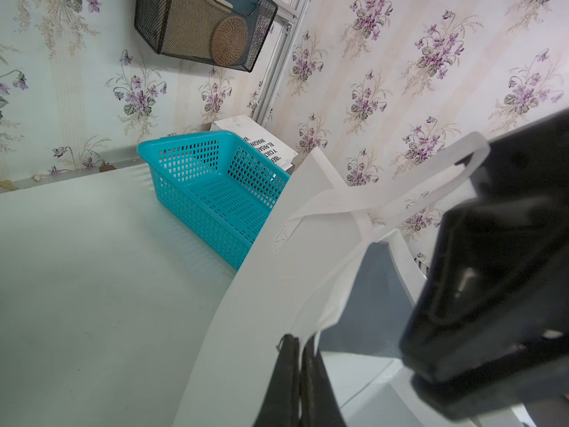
Which one is more in the foreground, the point at x=487, y=411 or the point at x=456, y=62?

The point at x=487, y=411

how far is the point at x=541, y=26 from the point at x=148, y=301 in real life

Approx. 37.4 inches

How far back from the lens is the point at x=236, y=257?

Approx. 17.2 inches

What depth would a depth sensor at the camera report for the point at x=541, y=26?

Approx. 19.6 inches

